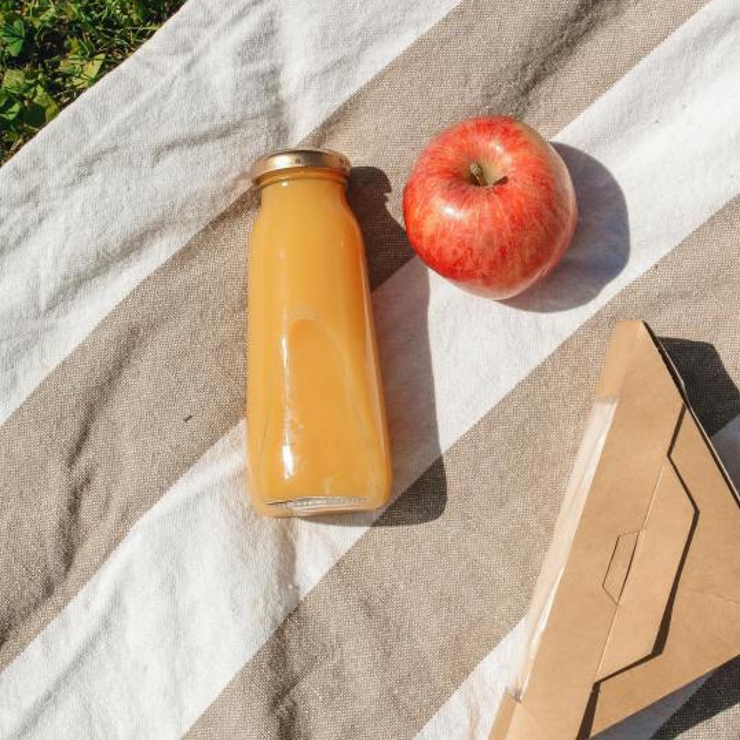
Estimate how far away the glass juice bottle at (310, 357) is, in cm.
65.2
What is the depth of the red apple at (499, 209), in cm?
64.7
